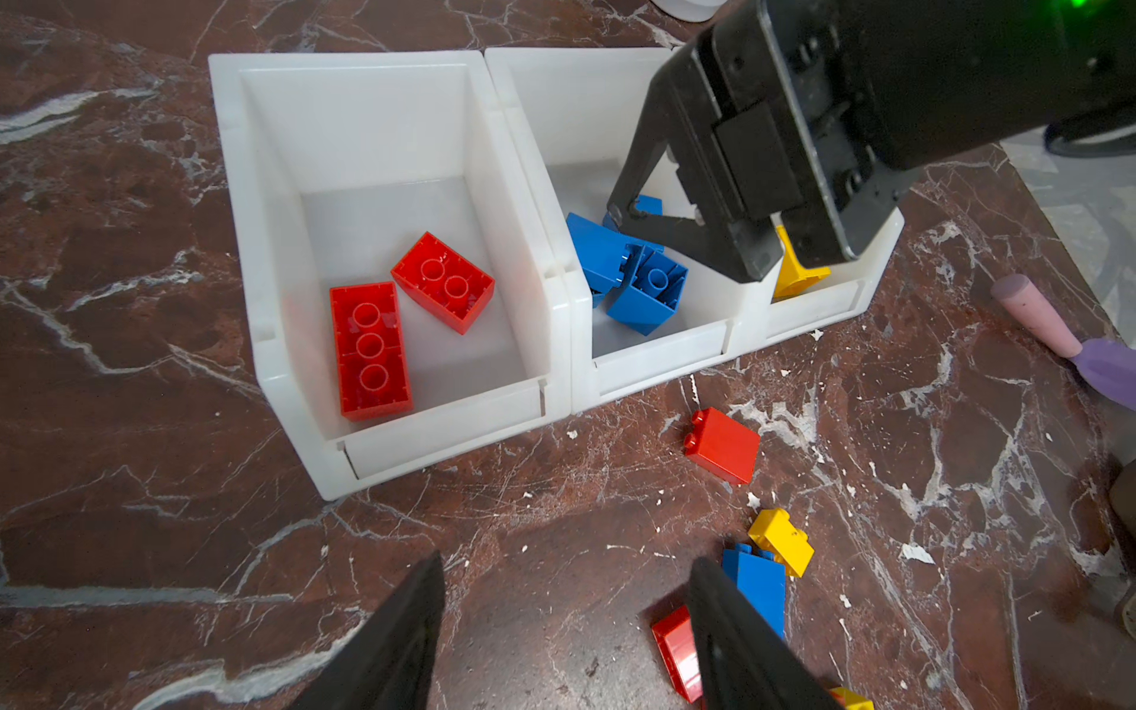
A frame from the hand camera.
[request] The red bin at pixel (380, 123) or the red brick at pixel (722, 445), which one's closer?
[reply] The red bin
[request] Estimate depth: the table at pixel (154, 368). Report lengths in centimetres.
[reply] 19.9 centimetres
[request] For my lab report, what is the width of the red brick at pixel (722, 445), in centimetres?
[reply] 4.4 centimetres
